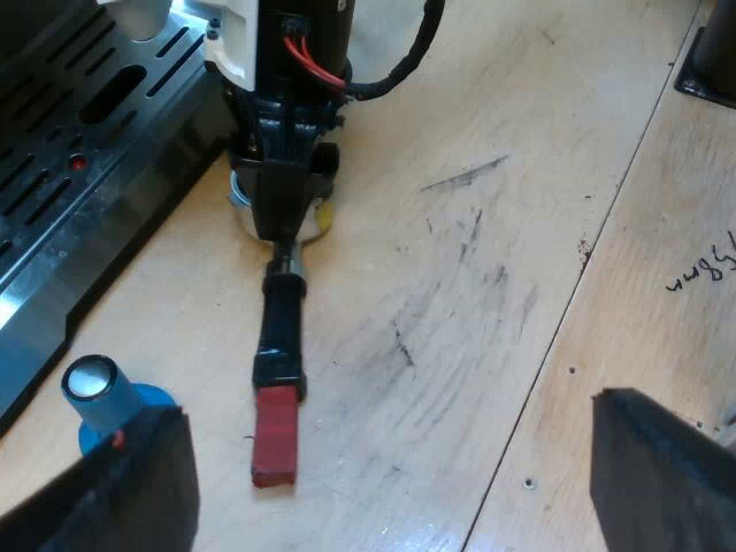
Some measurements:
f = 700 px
Q1. depth from camera for pixel column 101, row 148
A rough figure will do.
A1. 401 mm

Q2. Please report the distance between the lens and pixel column 534, row 288. A rough figure will do.
A2. 417 mm

Q3. Give me the depth of pixel column 285, row 500. A rough figure will do.
A3. 348 mm

Q4. At what distance from the camera does pixel column 483, row 46 appear? A rough figure will do.
A4. 539 mm

Q5. Pixel column 483, row 46 and pixel column 101, row 148: distance? A rough figure will do.
A5. 296 mm

Q6. For this image, determine the depth of pixel column 669, row 40. A rough figure will do.
A6. 540 mm

